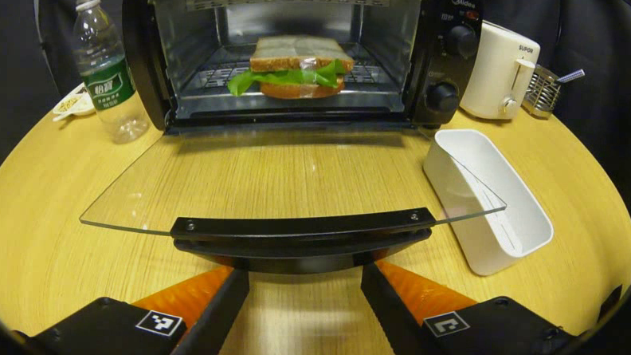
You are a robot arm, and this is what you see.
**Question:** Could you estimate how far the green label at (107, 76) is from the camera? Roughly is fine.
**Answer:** 0.18 m, roughly.

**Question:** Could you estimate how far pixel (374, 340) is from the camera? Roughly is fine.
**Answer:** 0.13 m, roughly.

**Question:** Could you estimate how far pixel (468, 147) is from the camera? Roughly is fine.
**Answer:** 0.23 m, roughly.

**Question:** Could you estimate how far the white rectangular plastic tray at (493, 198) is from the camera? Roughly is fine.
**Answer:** 0.20 m, roughly.

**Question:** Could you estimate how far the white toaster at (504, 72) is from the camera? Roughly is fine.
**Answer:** 0.24 m, roughly.

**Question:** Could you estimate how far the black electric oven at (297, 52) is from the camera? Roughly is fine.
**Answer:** 0.22 m, roughly.

